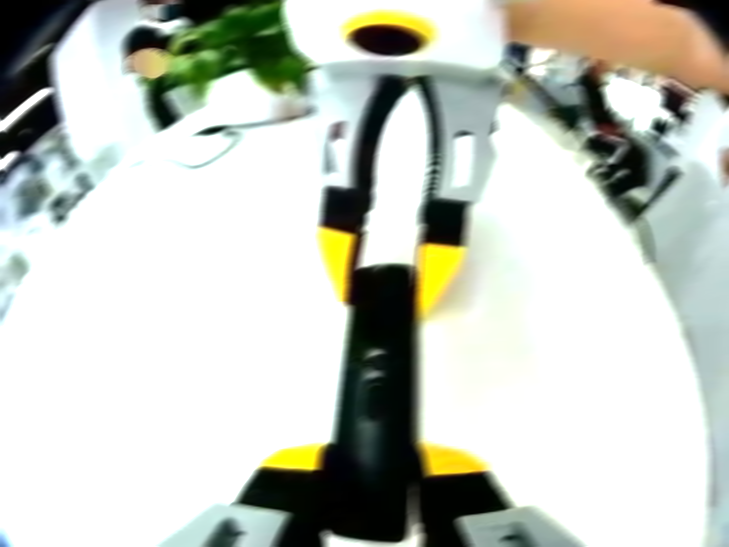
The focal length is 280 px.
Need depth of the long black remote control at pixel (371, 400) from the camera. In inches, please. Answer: 4.3
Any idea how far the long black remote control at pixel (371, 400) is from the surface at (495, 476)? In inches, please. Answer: 3.1
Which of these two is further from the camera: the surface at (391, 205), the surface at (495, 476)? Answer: surface at (391, 205)
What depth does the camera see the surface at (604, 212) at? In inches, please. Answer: 9.8
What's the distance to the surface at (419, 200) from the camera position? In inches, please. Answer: 9.9
